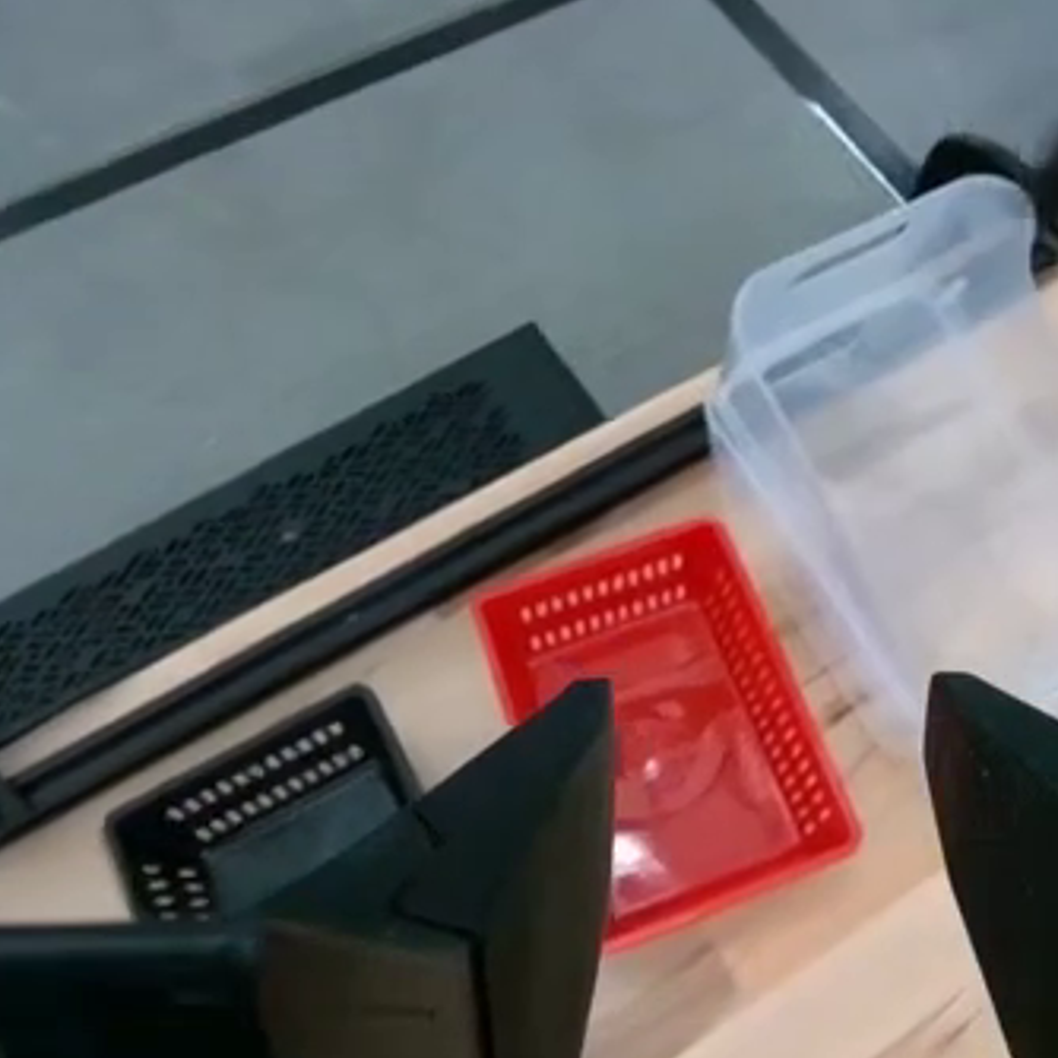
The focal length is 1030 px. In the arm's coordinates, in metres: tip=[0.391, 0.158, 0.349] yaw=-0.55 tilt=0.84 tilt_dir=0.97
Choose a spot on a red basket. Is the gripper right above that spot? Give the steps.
Red basket: pixel (666, 726)
Spot straight below the gripper: (662, 996)
Gap right in the picture ≈ 0.002 m
Gap up in the picture ≈ 0.111 m
Picture right, in the arm's axes = (cos(yaw), sin(yaw)) = (cos(-0.55), sin(-0.55)) = (0.853, -0.523)
Picture up, in the arm's axes = (-sin(yaw), cos(yaw)) = (0.523, 0.853)
Move = gap right × picture right + gap up × picture up = 0.002 × (0.853, -0.523) + 0.111 × (0.523, 0.853) = (0.060, 0.094) m
Goal = tip + move = (0.391, 0.158) + (0.060, 0.094) = (0.451, 0.252) m
Distance to move = √(0.060² + 0.094²) = 0.112 m
Lined up (within 0.02 m)? 0.112 ≥ 0.02, so no
